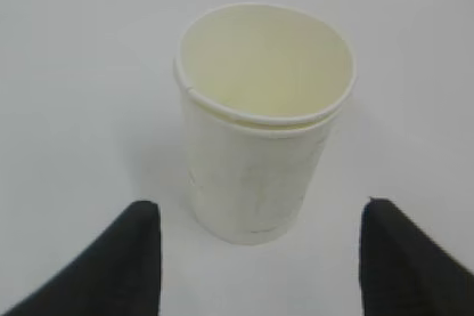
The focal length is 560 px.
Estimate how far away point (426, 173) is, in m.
0.299
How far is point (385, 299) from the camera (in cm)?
9.9
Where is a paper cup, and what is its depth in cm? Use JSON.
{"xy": [264, 73], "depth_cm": 25.6}
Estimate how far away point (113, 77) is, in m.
0.334
